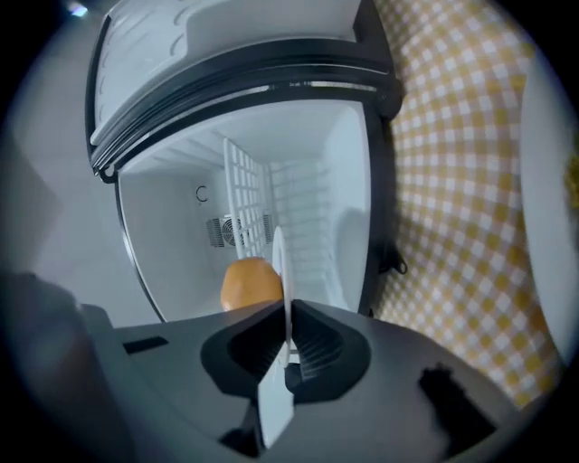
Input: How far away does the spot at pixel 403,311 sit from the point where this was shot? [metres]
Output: 0.143
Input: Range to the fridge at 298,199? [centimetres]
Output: 34.4
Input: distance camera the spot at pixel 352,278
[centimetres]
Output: 19.3
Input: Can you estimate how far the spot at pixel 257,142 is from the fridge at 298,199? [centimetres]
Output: 17.9
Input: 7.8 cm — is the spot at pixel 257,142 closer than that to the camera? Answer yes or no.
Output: No.
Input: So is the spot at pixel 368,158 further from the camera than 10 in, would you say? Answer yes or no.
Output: No.
